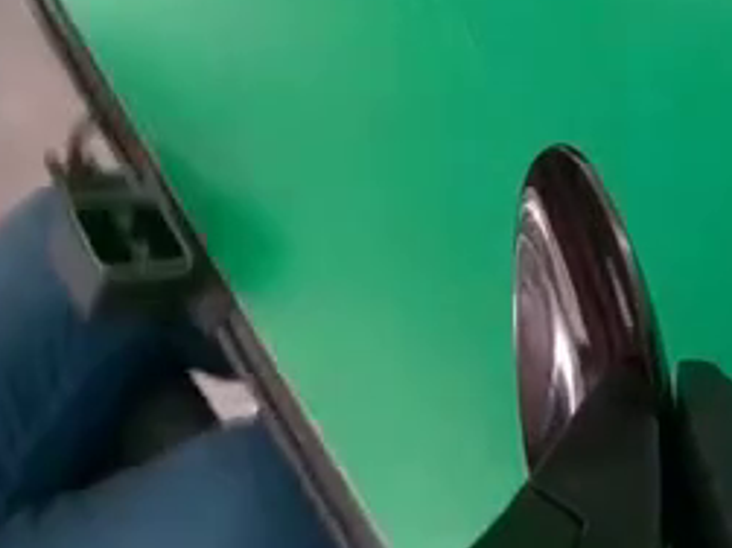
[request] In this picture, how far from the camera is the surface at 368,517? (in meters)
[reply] Approximately 0.377 meters.
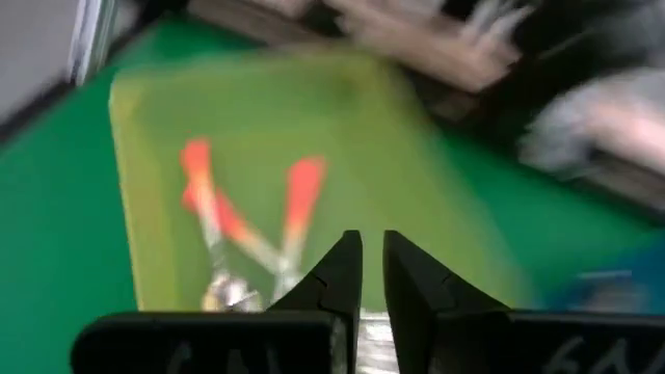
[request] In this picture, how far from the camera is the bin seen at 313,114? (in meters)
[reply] Approximately 0.307 meters.
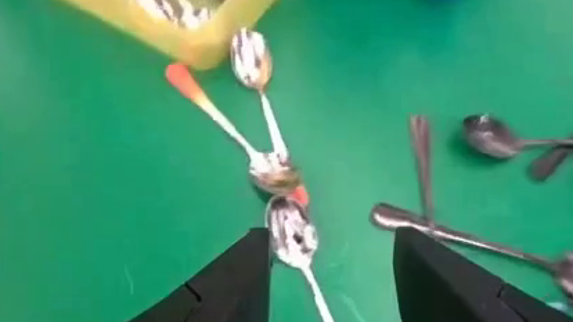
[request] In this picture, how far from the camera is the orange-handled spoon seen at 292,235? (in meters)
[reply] Approximately 0.331 meters.
